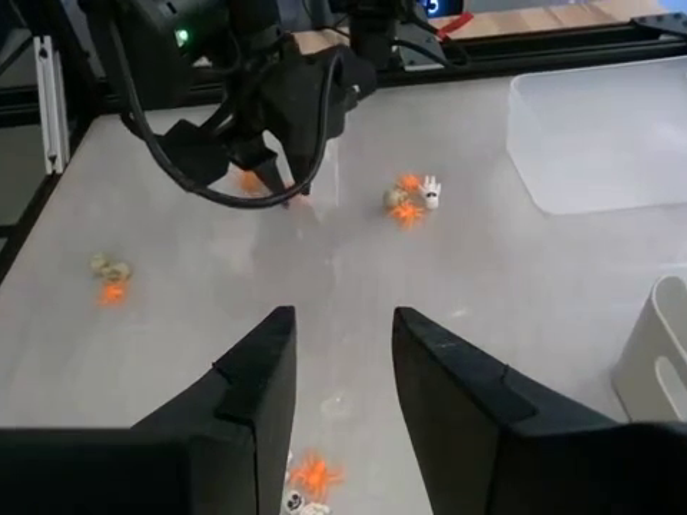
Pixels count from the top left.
the surface at column 681, row 266 distance from the surface at column 329, row 156 - 0.314 m
distant one of the surface at column 39, row 169, the surface at column 304, row 278 - the surface at column 39, row 169
the surface at column 13, row 326 camera depth - 0.360 m
the surface at column 329, row 156 depth value - 0.483 m
additional distance the surface at column 385, row 77 beyond the surface at column 130, row 341 - 0.218 m
depth at the surface at column 681, row 266 - 0.362 m
